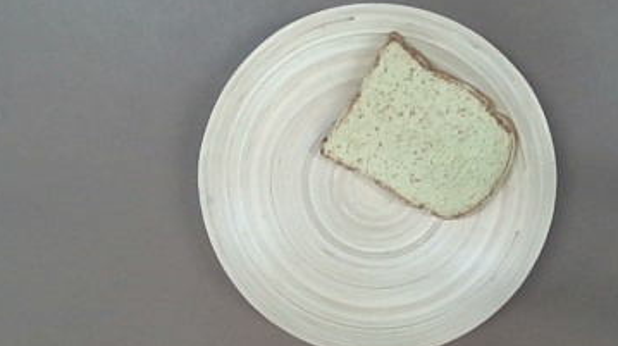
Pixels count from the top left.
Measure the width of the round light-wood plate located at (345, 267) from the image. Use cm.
29.9 cm wide.
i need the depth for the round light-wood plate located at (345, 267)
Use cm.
61.0 cm.
